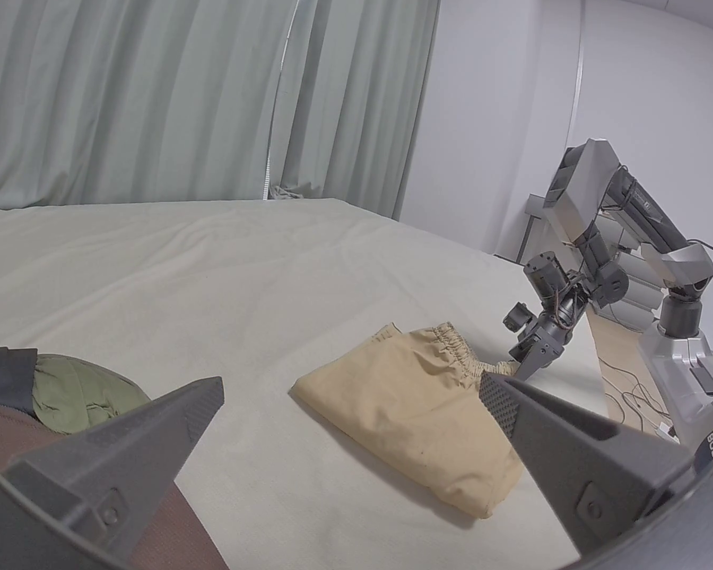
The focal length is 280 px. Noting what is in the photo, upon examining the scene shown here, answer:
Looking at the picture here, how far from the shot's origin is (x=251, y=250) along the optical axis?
26.90 inches

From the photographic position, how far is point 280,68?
1043 mm

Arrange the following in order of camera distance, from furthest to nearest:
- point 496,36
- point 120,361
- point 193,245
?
point 496,36 → point 193,245 → point 120,361

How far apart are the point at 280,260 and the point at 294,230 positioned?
0.29 m

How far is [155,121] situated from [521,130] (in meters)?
2.57

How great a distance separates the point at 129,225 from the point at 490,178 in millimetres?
2250

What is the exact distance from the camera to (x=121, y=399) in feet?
0.69

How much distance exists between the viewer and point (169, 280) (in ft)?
1.51

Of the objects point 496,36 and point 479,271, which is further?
point 496,36

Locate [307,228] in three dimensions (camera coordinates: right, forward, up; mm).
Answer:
(-179, 980, 205)

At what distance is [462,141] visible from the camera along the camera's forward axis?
1936 millimetres

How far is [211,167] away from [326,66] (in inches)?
32.61

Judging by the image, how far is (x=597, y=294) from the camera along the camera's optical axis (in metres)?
0.35

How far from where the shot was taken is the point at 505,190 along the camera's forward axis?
2.08 meters

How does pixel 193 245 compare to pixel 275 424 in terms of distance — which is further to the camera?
pixel 193 245

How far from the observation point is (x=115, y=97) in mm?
624

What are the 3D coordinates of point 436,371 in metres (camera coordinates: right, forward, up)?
(0.112, 0.381, -0.124)

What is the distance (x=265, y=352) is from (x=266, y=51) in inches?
51.58

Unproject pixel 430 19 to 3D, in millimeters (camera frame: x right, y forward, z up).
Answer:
(646, 1588, 2148)

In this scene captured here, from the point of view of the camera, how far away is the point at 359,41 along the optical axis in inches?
50.06

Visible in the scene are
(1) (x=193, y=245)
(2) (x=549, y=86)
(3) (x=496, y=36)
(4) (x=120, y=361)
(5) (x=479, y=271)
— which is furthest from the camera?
(2) (x=549, y=86)

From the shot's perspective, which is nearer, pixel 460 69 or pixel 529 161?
pixel 460 69

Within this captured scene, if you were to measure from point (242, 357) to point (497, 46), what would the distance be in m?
2.59
